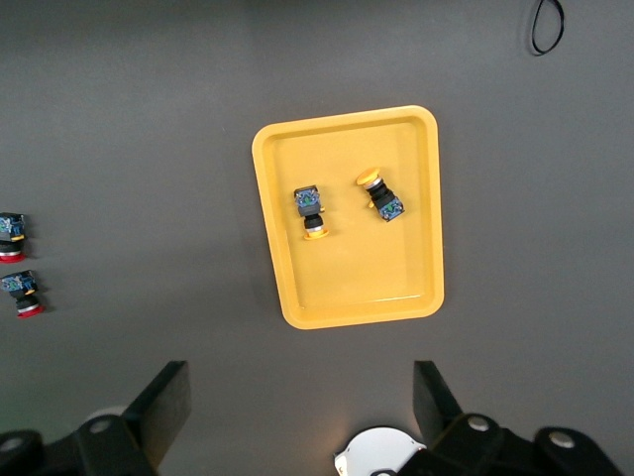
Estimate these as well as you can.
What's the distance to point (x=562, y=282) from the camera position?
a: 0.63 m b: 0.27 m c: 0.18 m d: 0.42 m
a
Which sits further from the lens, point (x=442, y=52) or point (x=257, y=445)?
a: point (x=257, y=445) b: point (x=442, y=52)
a
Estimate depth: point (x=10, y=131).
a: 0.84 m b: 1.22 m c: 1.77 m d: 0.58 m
d
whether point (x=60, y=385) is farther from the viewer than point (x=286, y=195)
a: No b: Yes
b
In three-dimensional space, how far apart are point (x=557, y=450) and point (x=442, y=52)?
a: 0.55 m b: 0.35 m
a
